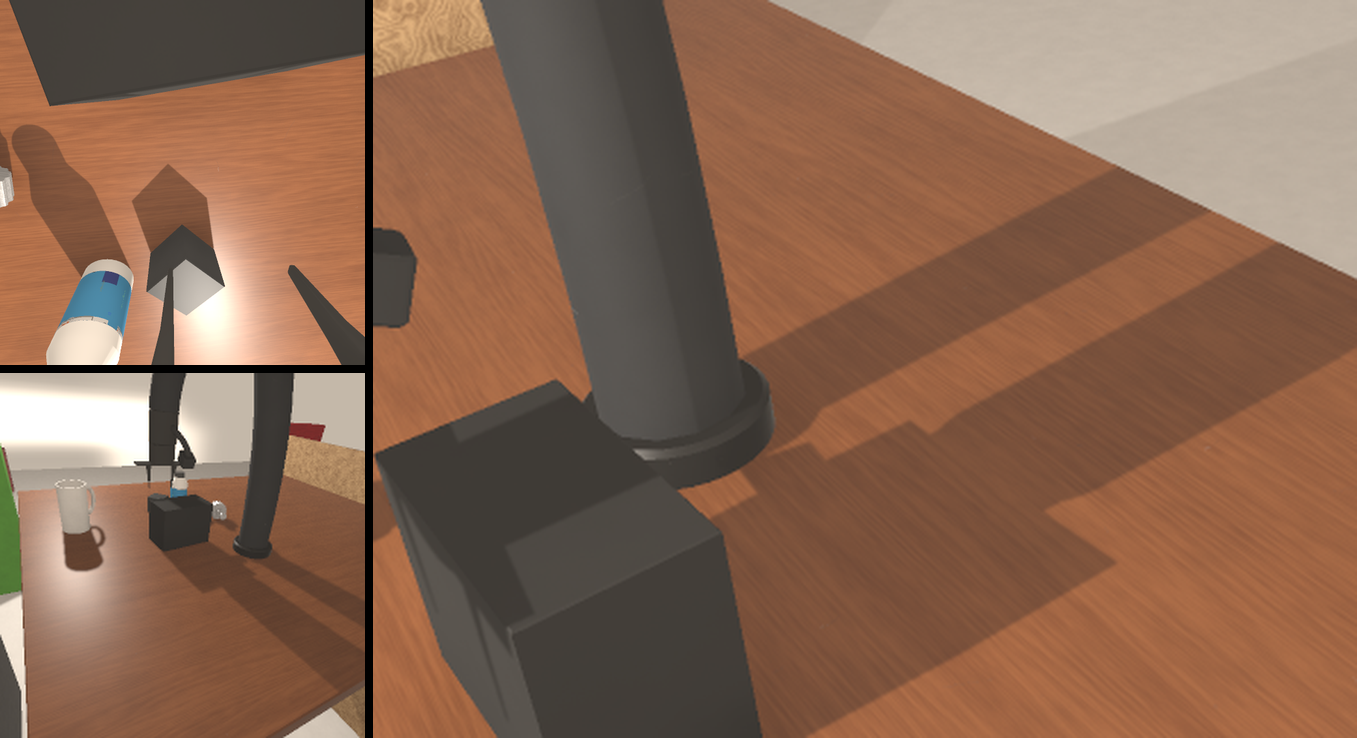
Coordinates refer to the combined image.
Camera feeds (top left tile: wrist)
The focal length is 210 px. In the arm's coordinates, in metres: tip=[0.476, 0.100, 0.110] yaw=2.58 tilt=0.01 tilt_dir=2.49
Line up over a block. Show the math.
Block: pixel (187, 270)
Going straight down, the gripper lands at: (202, 190)
Gap right in the image ≈ -0.016 m
Gap up in the image ≈ -0.046 m
Image right, in the arm's axes = (cos(yaw), sin(yaw)) = (cos(2.58), sin(2.58)) = (-0.846, 0.533)
Image up, in the arm's axes = (-sin(yaw), cos(yaw)) = (-0.533, -0.846)
Move = gap right × image right + gap up × image up = -0.016 × (-0.846, 0.533) + (-0.046) × (-0.533, -0.846) = (0.038, 0.030) m
New position = tip + move = (0.476, 0.100) + (0.038, 0.030) = (0.514, 0.130) m
Distance to move = √(0.038² + 0.030²) = 0.048 m
Lined up to begin with (within 0.02 m)? 0.048 ≥ 0.02, so no
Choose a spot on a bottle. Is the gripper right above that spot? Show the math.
Bottle: pixel (94, 317)
Going straight down, the gripper lands at: (202, 190)
Gap right in the image ≈ -0.086 m
Gap up in the image ≈ -0.075 m
Image right, in the arm's axes = (cos(yaw), sin(yaw)) = (cos(2.58), sin(2.58)) = (-0.846, 0.533)
Image up, in the arm's axes = (-sin(yaw), cos(yaw)) = (-0.533, -0.846)
Move = gap right × image right + gap up × image up = -0.086 × (-0.846, 0.533) + (-0.075) × (-0.533, -0.846) = (0.113, 0.018) m
New position = tip + move = (0.476, 0.100) + (0.113, 0.018) = (0.589, 0.118) m
Distance to move = √(0.113² + 0.018²) = 0.114 m
Lined up (within 0.02 m)? 0.114 ≥ 0.02, so no
